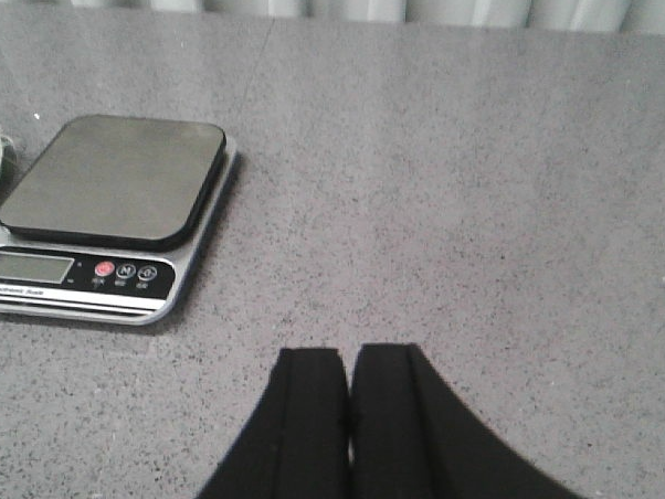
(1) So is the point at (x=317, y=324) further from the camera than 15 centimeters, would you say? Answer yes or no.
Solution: yes
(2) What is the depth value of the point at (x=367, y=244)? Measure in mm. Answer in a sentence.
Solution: Seen from the camera, the point at (x=367, y=244) lies at a depth of 416 millimeters.
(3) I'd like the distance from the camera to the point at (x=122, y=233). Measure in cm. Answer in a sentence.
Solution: Measured from the camera, the point at (x=122, y=233) is 37.1 centimeters away.
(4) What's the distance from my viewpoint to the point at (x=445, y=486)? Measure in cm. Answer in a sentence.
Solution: From the lens, the point at (x=445, y=486) is about 7.0 centimeters away.
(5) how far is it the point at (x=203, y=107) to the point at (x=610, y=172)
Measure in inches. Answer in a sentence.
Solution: A string stretched from the point at (x=203, y=107) to the point at (x=610, y=172) would measure 15.3 inches.
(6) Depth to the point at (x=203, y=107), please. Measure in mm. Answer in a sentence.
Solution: The z-distance from the camera to the point at (x=203, y=107) is 547 millimeters.
